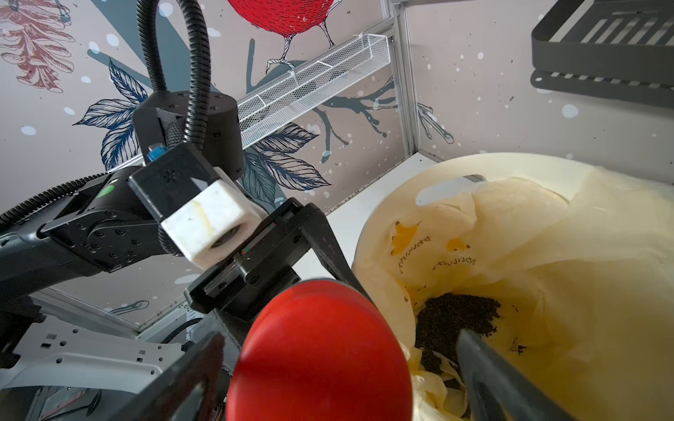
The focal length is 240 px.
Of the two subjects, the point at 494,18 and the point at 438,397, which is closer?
the point at 438,397

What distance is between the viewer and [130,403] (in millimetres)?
64

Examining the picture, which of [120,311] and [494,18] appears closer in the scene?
[494,18]

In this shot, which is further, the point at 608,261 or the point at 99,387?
the point at 99,387

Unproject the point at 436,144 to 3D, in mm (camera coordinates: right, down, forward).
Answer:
(310, -188, 747)

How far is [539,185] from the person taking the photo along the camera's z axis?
0.270 metres

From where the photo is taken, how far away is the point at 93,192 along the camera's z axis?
0.694 ft

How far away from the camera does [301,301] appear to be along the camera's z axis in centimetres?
9.0

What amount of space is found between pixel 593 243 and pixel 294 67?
0.580 m

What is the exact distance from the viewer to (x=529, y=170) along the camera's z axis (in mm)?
269

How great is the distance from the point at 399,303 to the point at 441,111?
1.892ft

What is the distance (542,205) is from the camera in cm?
27.3

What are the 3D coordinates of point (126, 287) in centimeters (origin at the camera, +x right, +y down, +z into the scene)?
(-56.5, 19.7, 63.1)

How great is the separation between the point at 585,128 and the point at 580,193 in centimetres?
27.3

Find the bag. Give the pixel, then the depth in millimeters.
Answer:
[547,237], 272 millimeters

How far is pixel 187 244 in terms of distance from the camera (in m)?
0.112

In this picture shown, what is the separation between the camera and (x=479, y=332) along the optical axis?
411 mm

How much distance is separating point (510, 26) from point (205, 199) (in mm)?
566
